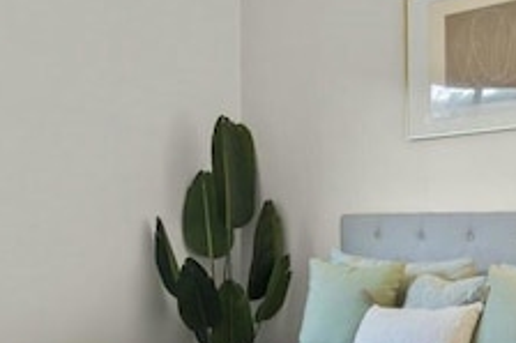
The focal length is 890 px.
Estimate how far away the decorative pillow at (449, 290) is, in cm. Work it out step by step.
Edge pixels: (406, 290), (484, 293)
Actual size ≈ 27.9 cm
Size in pixels = sqrt((484 - 406)^2 + (293 - 290)^2) = 78 px
Distance from the camera = focal length * actual size / size in pixels = 890 * 27.9 / 78 = 318.3 cm
